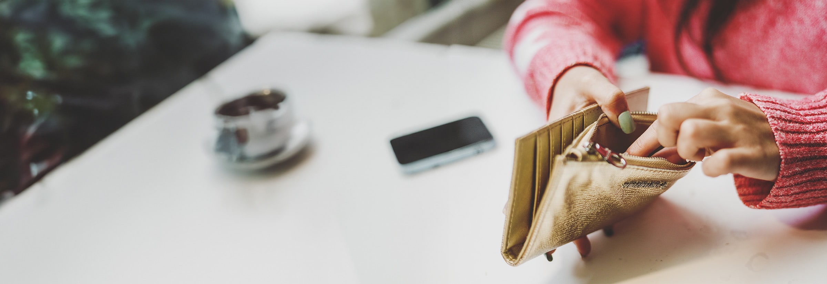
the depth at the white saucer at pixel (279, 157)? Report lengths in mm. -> It's roughly 676 millimeters from the lens.
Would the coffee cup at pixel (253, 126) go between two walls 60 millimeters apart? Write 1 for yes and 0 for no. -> 0
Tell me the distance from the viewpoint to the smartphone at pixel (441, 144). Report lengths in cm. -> 66.3 centimeters or so.
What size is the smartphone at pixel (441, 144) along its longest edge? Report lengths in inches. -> It measures roughly 5.1 inches.
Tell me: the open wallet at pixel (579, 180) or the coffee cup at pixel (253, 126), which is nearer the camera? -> The open wallet sits closer.
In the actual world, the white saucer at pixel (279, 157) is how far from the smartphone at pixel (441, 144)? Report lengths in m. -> It's about 0.225 meters.
